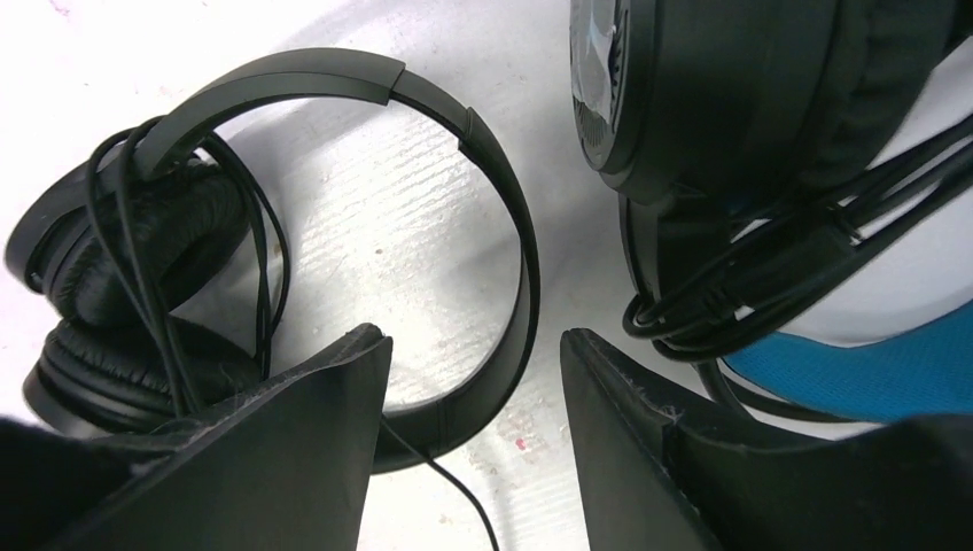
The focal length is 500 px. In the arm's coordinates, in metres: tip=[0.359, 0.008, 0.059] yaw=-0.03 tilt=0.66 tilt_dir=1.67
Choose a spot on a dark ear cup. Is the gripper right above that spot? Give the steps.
Dark ear cup: pixel (191, 215)
Spot straight below the gripper: (487, 292)
Error right in the picture ≈ -0.088 m
Error up in the picture ≈ 0.034 m
Picture right, in the arm's axes = (cos(yaw), sin(yaw)) = (cos(-0.03), sin(-0.03)) = (1.000, -0.030)
Picture up, in the arm's axes = (-sin(yaw), cos(yaw)) = (0.030, 1.000)
Move = error right * picture right + error up * picture up = -0.088 * (1.000, -0.030) + 0.034 * (0.030, 1.000) = (-0.087, 0.037) m
New position = tip + move = (0.359, 0.008) + (-0.087, 0.037) = (0.272, 0.045) m
Distance to move = sqrt((-0.087)^2 + 0.037^2) = 0.095 m
Lined up (within 0.02 m)? 0.095 >= 0.02, so no
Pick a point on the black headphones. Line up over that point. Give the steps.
Black headphones: pixel (95, 385)
Spot straight below the gripper: (487, 292)
Error right in the picture ≈ -0.115 m
Error up in the picture ≈ -0.016 m
Picture right, in the arm's axes = (cos(yaw), sin(yaw)) = (cos(-0.03), sin(-0.03)) = (1.000, -0.030)
Picture up, in the arm's axes = (-sin(yaw), cos(yaw)) = (0.030, 1.000)
Move = error right * picture right + error up * picture up = -0.115 * (1.000, -0.030) + (-0.016) * (0.030, 1.000) = (-0.115, -0.013) m
New position = tip + move = (0.359, 0.008) + (-0.115, -0.013) = (0.244, -0.005) m
Distance to move = sqrt((-0.115)^2 + (-0.013)^2) = 0.116 m
Lined up to begin with (within 0.02 m)? 0.116 >= 0.02, so no
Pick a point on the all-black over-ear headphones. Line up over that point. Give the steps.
All-black over-ear headphones: pixel (745, 96)
Spot straight below the gripper: (487, 292)
Error right in the picture ≈ 0.056 m
Error up in the picture ≈ 0.063 m
Picture right, in the arm's axes = (cos(yaw), sin(yaw)) = (cos(-0.03), sin(-0.03)) = (1.000, -0.030)
Picture up, in the arm's axes = (-sin(yaw), cos(yaw)) = (0.030, 1.000)
Move = error right * picture right + error up * picture up = 0.056 * (1.000, -0.030) + 0.063 * (0.030, 1.000) = (0.058, 0.061) m
New position = tip + move = (0.359, 0.008) + (0.058, 0.061) = (0.417, 0.069) m
Distance to move = sqrt(0.058^2 + 0.061^2) = 0.084 m
Lined up to begin with (within 0.02 m)? 0.084 >= 0.02, so no
